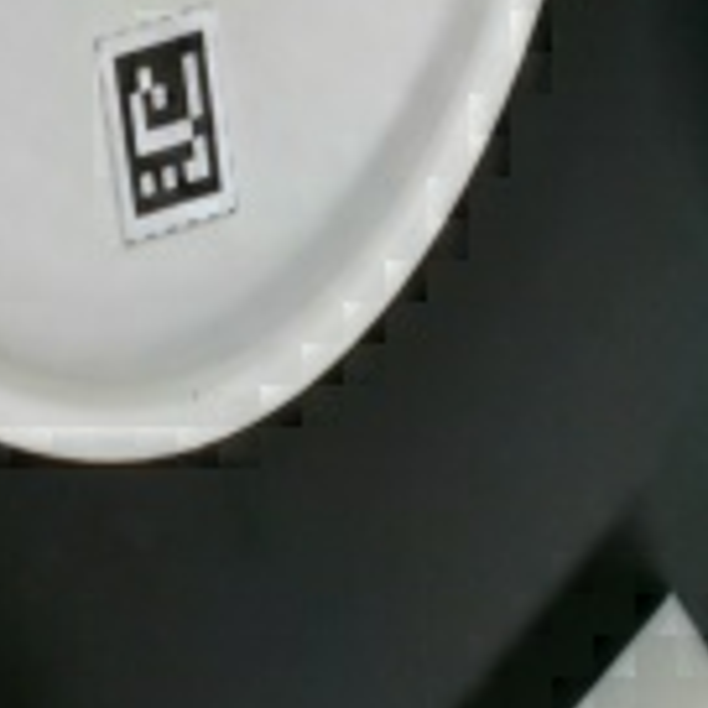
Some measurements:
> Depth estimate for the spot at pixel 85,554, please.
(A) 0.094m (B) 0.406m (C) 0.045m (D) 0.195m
(D) 0.195m
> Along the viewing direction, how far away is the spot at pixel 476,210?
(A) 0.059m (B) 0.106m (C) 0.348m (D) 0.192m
(D) 0.192m
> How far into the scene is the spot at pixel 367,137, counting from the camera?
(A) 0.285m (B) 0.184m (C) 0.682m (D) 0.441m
(B) 0.184m
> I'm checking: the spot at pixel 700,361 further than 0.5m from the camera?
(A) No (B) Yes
(A) No
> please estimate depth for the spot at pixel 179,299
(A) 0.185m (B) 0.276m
(A) 0.185m
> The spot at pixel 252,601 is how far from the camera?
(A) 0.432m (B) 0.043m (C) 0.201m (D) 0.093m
(C) 0.201m
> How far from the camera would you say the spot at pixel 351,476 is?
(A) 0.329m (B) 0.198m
(B) 0.198m
